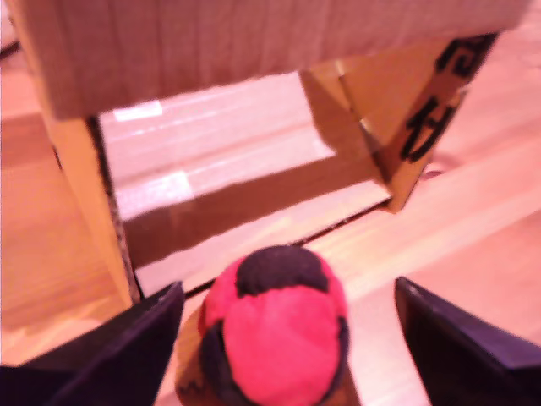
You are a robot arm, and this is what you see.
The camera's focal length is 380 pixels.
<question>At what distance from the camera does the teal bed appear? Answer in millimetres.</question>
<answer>I can't tell, because I don't see any teal bed.</answer>
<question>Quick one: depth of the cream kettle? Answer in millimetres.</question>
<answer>The camera can't see the cream kettle from here.</answer>
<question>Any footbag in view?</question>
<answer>Yes</answer>
